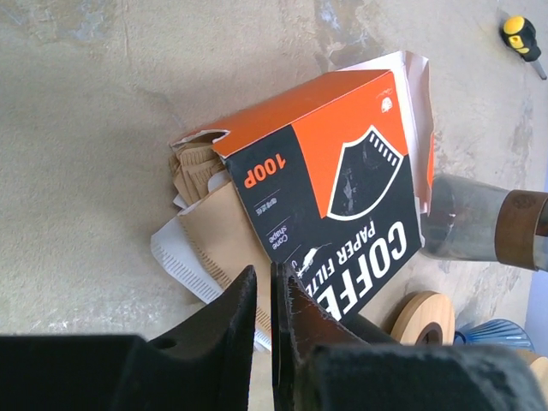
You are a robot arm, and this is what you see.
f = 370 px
> What's the straight distance from the surface at (x=235, y=300) over to the surface at (x=174, y=117) (mm)?
126 millimetres
> How much distance separates the camera from the surface at (x=19, y=246) (mm)?
161 millimetres
> Can you estimate how far the surface at (x=543, y=24) is from the surface at (x=485, y=44) (mm)?
202 millimetres
> The surface at (x=19, y=246) is how far from the surface at (x=225, y=361) (mm)?
139 millimetres
